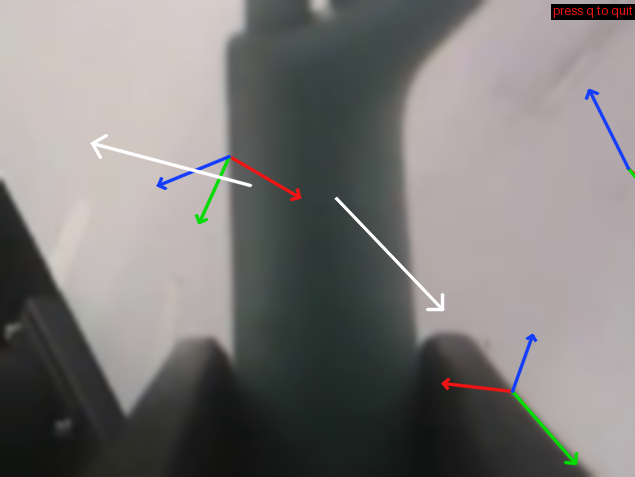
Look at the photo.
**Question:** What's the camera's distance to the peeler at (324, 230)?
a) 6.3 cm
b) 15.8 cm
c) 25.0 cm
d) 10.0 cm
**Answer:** d

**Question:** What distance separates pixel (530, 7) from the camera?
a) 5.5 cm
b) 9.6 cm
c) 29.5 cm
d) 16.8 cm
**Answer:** c

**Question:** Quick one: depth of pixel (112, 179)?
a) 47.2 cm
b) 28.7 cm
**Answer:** a

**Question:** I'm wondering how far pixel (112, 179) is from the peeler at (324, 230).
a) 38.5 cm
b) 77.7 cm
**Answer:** a

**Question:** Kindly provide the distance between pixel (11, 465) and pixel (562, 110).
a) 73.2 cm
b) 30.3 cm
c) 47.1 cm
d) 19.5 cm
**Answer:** b

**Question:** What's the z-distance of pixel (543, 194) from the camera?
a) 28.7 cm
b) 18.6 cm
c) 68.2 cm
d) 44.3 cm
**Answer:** a

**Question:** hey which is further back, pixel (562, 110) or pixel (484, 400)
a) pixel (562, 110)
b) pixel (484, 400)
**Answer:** a

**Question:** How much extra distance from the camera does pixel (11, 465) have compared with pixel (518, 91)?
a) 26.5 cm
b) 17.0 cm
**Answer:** b

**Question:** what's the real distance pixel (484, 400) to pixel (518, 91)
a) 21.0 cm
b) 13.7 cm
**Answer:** a

